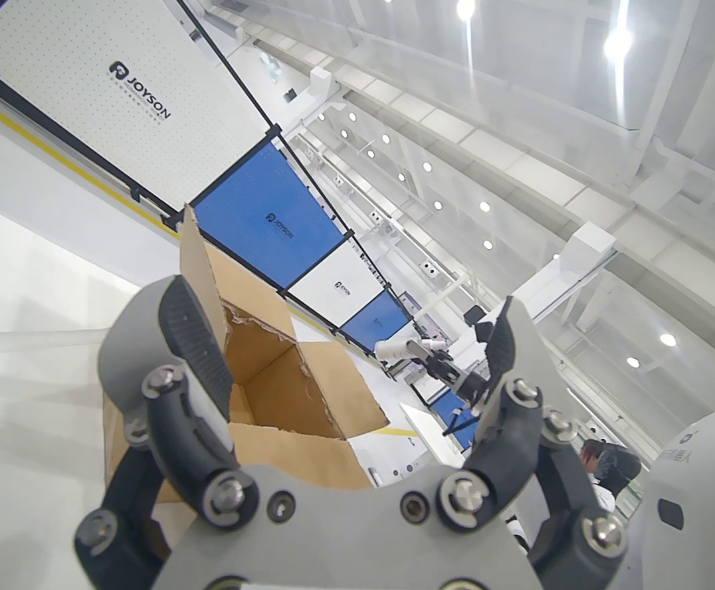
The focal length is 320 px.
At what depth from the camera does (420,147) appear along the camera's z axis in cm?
661.2

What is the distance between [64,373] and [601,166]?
243.84 inches

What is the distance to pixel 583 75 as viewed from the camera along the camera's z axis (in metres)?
3.947

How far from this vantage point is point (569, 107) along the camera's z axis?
172.79 inches

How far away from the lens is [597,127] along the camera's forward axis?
427.0 cm

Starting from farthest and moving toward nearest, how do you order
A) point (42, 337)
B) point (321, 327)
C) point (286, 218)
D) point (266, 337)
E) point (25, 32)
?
point (321, 327), point (286, 218), point (25, 32), point (266, 337), point (42, 337)

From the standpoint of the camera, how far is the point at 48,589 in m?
0.233

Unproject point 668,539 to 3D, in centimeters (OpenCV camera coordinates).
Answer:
(31.8, 25.1, 29.9)

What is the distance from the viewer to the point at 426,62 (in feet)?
18.273

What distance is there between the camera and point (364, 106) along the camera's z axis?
7337 millimetres

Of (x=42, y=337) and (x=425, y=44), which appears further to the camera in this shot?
(x=425, y=44)

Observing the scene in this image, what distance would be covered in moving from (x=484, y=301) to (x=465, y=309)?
0.436 m

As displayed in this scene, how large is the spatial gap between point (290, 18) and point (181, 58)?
289.30 inches

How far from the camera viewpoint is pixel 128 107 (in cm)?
183.5

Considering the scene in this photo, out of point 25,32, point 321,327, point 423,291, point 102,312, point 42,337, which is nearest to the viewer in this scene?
point 42,337

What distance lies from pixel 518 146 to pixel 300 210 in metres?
4.378

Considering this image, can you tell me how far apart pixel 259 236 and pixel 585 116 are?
476.1 cm

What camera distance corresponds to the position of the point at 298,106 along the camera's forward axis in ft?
22.430

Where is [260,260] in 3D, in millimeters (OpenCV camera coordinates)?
(-1001, -364, 3254)

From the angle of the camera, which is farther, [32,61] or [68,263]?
[32,61]

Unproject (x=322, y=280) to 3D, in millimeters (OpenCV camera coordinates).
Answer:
(-434, -182, 3997)

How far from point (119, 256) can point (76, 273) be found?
4.922ft

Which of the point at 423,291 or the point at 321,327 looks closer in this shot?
the point at 321,327
